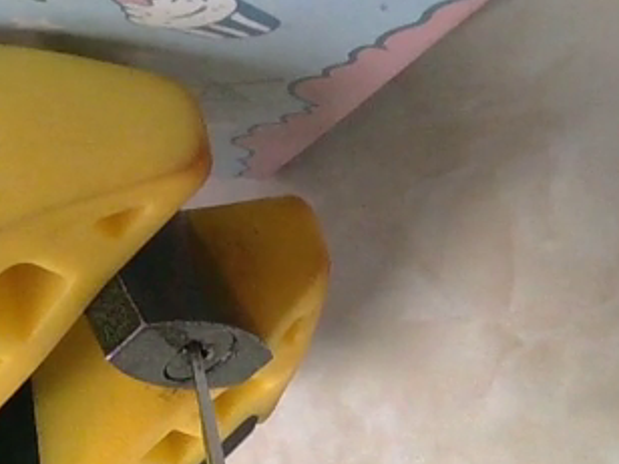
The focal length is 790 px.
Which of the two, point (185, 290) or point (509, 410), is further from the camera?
point (509, 410)

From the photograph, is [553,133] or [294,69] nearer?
[294,69]

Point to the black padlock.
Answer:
(167, 334)

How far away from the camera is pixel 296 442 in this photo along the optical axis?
7.71 inches

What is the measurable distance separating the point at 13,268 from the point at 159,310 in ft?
0.061

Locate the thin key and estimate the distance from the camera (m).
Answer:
(216, 448), 0.102 m

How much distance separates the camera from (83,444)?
0.119m

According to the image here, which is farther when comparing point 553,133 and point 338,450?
point 338,450

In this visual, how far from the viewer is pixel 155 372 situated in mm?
104

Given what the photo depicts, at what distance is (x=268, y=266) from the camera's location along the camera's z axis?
12.0 cm

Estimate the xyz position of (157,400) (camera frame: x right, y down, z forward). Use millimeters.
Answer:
(-23, 25, 116)

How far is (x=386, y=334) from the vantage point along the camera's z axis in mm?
172

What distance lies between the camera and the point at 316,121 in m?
0.132

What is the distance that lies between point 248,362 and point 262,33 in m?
0.047

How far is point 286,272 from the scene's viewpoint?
12.0 centimetres

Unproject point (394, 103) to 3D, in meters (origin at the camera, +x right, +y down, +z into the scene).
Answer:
(0.018, -0.028, 0.177)

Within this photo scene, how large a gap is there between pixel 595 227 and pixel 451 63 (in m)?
0.049

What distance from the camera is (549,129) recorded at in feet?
0.464

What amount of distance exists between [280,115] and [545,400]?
0.214 ft
